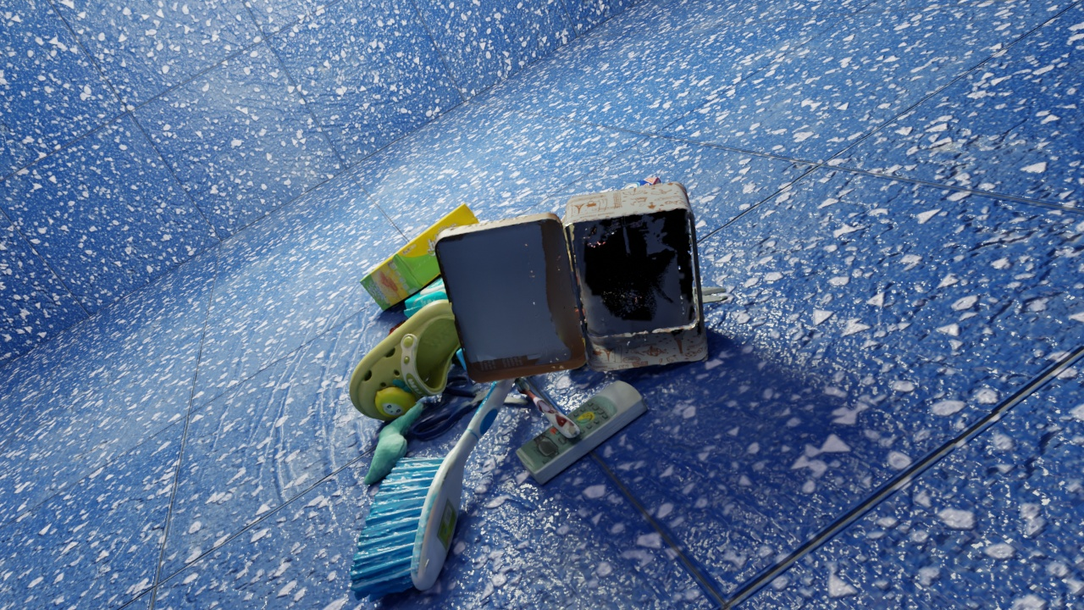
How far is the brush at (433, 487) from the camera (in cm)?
79.6
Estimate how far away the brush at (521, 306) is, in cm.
95.5
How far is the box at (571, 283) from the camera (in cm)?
80.7
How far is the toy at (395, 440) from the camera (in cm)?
91.6
